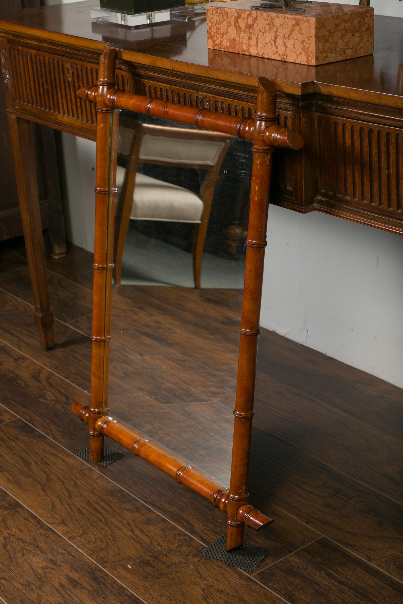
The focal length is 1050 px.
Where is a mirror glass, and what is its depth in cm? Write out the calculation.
Location: (178, 287)
Edge pixels: (178, 124), (184, 462)
Size in the image = √((184 − 178)² + (462 − 124)²) = 338 px
Real size ≈ 67.7 cm
Depth = focal length × real size ÷ size in the image = 1050 × 67.7 ÷ 338 = 210.3 cm
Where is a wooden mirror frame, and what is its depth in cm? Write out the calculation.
Location: (250, 298)
Edge pixels: (112, 48), (228, 548)
Size in the image = √((228 − 112)² + (548 − 48)²) = 513 px
Real size ≈ 97.3 cm
Depth = focal length × real size ÷ size in the image = 1050 × 97.3 ÷ 513 = 199.2 cm
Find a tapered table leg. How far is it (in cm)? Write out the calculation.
Location: (32, 224)
Edge pixels: (17, 117), (48, 349)
Size in the image = √((48 − 17)² + (349 − 117)²) = 234 px
Real size ≈ 58.5 cm
Depth = focal length × real size ÷ size in the image = 1050 × 58.5 ÷ 234 = 262.5 cm
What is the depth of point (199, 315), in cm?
208.6
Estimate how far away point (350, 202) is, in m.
1.782
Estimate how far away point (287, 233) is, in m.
2.634
